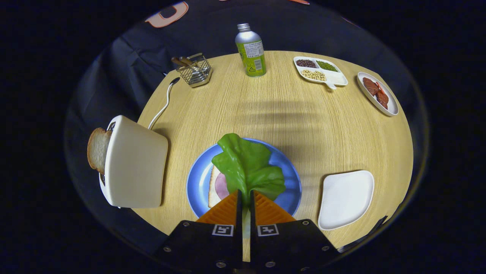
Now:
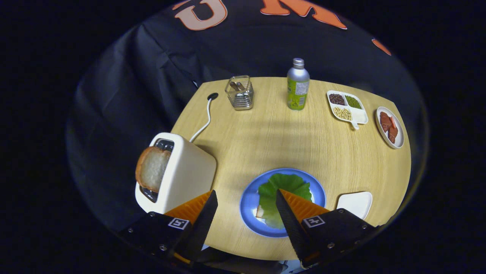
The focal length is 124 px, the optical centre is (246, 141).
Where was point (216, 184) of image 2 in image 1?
[169, 166]
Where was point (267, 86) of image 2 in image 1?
[227, 62]
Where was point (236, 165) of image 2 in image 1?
[187, 143]
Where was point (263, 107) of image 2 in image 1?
[220, 79]
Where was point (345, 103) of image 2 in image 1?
[317, 66]
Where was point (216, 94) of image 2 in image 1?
[178, 78]
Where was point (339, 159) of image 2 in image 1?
[315, 124]
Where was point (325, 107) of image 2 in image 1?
[292, 70]
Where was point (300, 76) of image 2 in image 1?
[248, 38]
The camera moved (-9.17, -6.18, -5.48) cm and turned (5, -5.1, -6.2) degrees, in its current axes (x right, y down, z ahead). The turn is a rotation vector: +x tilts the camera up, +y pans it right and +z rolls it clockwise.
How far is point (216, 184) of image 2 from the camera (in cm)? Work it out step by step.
Match in image 1: (169, 166)
Lens distortion: too large to triangulate
Estimated depth ≈ 33.2 cm
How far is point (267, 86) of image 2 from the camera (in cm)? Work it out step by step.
Match in image 1: (227, 62)
Lens distortion: too large to triangulate
Estimated depth ≈ 49.0 cm
